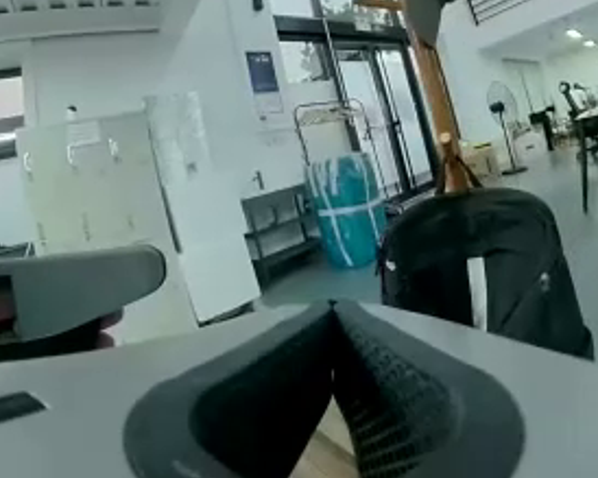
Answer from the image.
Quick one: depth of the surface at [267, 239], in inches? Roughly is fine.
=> 122 in
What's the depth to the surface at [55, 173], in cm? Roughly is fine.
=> 190 cm
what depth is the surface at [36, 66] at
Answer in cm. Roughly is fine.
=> 201 cm
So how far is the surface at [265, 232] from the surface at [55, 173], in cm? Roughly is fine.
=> 174 cm
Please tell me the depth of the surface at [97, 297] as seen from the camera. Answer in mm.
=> 143 mm
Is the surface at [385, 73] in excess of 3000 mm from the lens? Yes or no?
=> Yes
